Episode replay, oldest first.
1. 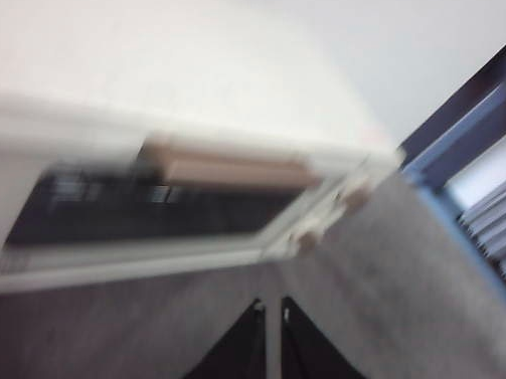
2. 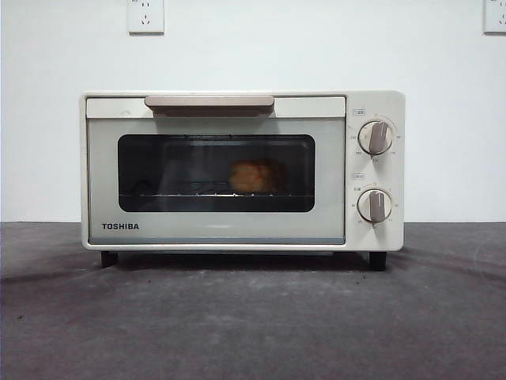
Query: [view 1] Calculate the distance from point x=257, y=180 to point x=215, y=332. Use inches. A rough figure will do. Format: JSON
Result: {"answer_in": 8}
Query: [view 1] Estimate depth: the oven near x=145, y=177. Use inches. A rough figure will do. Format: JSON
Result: {"answer_in": 11}
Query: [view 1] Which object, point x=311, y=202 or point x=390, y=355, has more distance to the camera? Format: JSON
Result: {"answer": "point x=390, y=355"}
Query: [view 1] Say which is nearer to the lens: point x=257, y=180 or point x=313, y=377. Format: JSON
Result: {"answer": "point x=313, y=377"}
